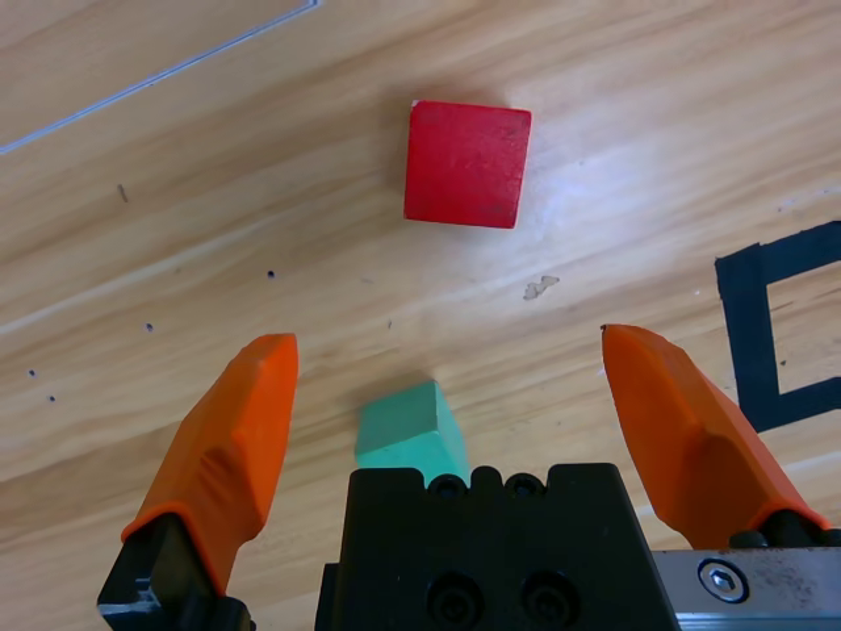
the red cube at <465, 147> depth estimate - 17.3 cm
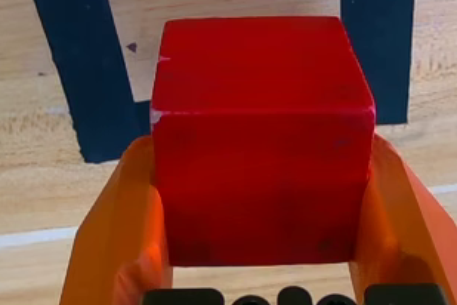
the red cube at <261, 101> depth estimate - 10.6 cm
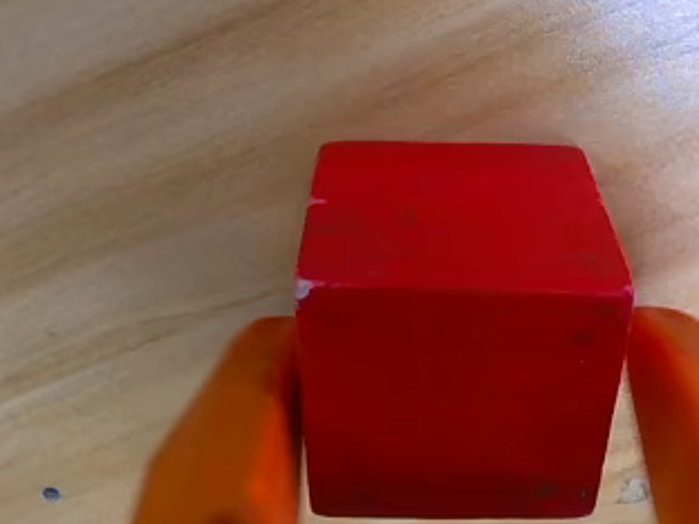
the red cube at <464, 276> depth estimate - 10.2 cm
